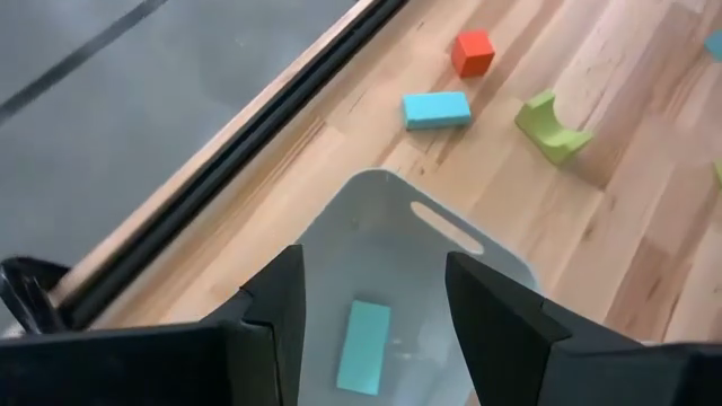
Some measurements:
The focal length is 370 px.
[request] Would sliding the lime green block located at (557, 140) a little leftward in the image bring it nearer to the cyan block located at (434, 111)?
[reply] yes
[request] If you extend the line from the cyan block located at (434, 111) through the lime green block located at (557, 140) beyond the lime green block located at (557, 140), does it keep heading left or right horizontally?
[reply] right
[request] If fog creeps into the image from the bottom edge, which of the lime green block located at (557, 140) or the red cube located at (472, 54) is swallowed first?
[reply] the lime green block
